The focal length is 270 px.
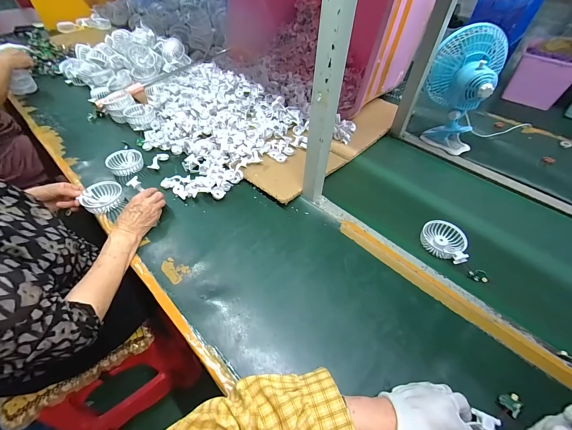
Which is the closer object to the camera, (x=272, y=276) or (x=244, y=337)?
(x=244, y=337)

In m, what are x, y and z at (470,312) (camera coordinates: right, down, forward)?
(0.341, 0.180, 0.494)

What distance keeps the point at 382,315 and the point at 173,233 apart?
477 mm

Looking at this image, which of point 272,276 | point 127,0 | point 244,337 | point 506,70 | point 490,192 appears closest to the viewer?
point 244,337

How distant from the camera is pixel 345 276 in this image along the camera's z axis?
545mm

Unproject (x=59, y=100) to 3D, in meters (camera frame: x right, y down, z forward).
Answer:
(-0.839, -0.424, 0.991)

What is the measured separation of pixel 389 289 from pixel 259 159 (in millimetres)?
459

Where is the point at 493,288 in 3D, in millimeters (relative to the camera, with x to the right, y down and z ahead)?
(540, 190, 696)

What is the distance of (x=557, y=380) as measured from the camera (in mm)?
435

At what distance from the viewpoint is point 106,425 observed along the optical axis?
0.816 m

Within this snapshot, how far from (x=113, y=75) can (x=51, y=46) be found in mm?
475

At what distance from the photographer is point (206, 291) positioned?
0.528 metres

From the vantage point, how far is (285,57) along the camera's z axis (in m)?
1.032

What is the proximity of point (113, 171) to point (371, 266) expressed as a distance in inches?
27.61

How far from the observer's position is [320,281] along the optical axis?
537mm

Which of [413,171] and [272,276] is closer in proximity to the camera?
[272,276]

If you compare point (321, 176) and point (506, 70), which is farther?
point (506, 70)

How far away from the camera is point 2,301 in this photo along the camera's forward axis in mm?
354

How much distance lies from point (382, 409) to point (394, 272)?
25.8cm

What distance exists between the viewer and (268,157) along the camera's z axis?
2.466 feet

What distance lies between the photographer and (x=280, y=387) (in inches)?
14.48

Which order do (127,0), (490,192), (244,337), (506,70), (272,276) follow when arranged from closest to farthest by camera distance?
(244,337), (272,276), (490,192), (127,0), (506,70)

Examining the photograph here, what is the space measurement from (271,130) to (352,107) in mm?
268
